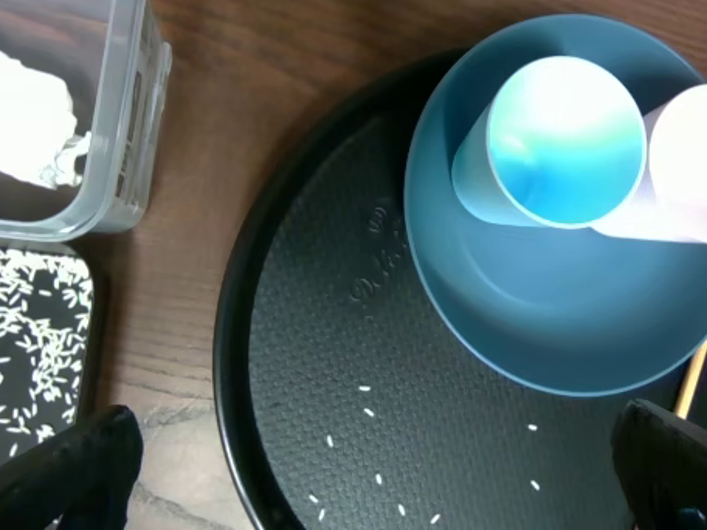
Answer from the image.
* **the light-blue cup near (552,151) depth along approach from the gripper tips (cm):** 19.1
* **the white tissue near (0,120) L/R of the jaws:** left
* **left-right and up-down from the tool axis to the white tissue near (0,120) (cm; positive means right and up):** (-17.7, 2.5)
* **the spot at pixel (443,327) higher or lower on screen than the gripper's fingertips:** higher
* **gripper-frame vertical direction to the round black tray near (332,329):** down
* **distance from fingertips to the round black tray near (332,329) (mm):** 189
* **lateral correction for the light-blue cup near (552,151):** right
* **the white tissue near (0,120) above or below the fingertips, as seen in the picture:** above
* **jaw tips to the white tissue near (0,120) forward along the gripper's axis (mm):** 166
